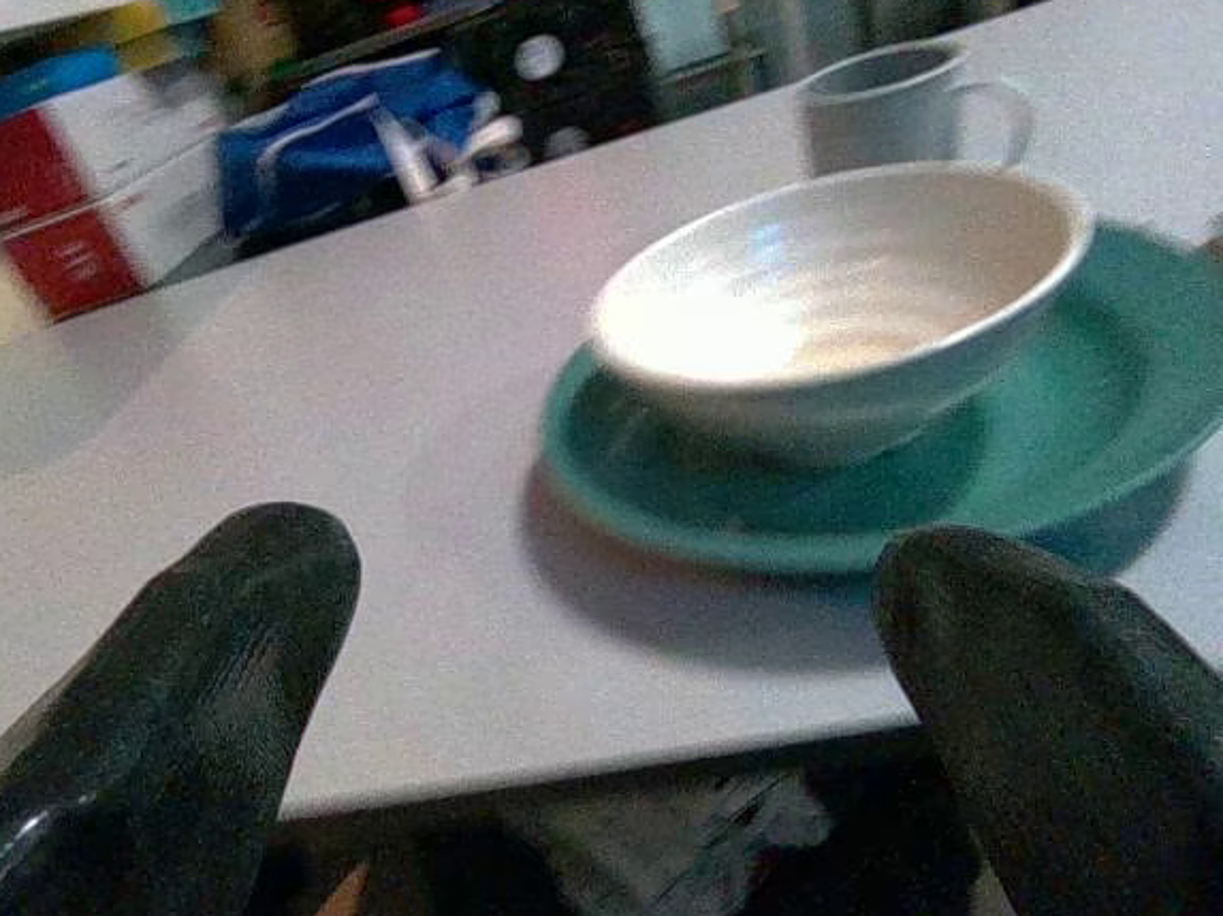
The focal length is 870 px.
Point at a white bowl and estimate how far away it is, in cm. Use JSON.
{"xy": [807, 323], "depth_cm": 33.2}
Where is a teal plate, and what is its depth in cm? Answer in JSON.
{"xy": [1117, 391], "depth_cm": 26.9}
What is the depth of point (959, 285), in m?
0.300
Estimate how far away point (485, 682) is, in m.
0.262
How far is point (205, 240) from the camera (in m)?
1.036
